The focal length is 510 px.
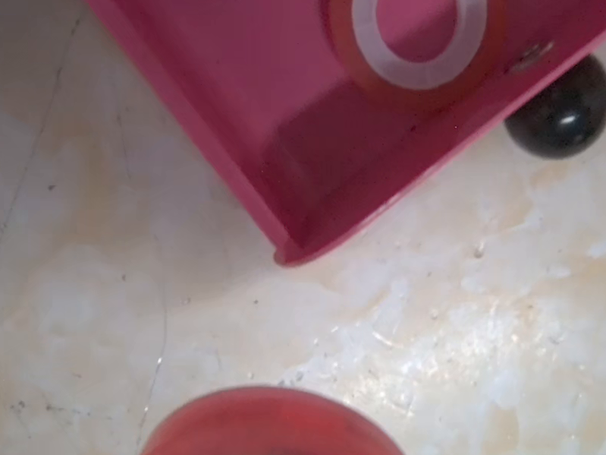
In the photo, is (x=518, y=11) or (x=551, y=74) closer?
(x=551, y=74)

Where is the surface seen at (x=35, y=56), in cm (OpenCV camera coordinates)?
(-7.7, -4.7, 16.1)

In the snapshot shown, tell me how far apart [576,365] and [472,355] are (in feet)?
0.134

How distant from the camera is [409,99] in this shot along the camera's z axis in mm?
156

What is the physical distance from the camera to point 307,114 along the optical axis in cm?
15.9

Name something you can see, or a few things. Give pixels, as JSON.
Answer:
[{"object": "red tape ring", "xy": [261, 424]}]

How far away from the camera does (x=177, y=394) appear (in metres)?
0.181

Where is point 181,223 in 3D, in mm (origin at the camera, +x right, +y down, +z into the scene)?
(-37, -1, 170)

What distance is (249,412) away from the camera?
8.3 cm

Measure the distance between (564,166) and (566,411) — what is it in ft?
0.287

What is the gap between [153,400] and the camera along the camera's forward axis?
7.16 inches

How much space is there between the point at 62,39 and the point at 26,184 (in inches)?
1.66

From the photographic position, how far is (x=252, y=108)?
6.19 inches

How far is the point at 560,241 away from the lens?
0.170 meters

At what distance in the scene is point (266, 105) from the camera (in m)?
0.157

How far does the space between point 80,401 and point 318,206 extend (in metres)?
0.101

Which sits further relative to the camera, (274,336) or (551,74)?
(274,336)

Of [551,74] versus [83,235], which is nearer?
[551,74]
